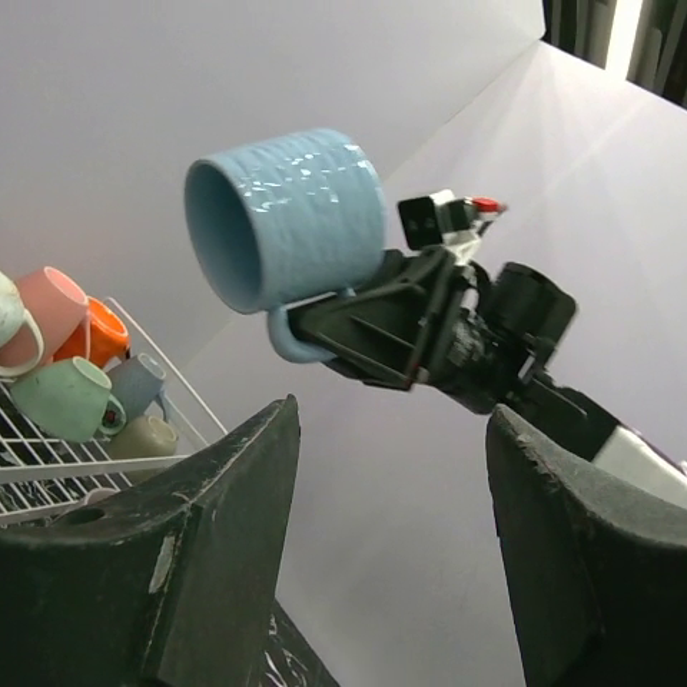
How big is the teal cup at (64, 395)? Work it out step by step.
Physical size ≈ 8.4 cm
Endpoints: (54, 364), (80, 441)
Size in the image = √((80 − 54)² + (441 − 364)²) = 81 px
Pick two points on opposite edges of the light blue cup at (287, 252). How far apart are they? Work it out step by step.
Physical size ≈ 11.5 cm
Endpoints: (204, 274), (386, 227)
Size in the image = √((386 − 204)² + (274 − 227)²) = 188 px
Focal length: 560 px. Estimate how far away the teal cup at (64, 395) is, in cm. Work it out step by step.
Depth = focal length × physical size / size in the image = 560 × 8.4 / 81 = 58.1 cm
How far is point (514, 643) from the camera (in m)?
0.722
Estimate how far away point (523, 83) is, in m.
0.984
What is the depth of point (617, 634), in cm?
6.2
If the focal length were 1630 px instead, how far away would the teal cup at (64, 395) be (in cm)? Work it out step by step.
Depth = focal length × physical size / size in the image = 1630 × 8.4 / 81 = 169.0 cm
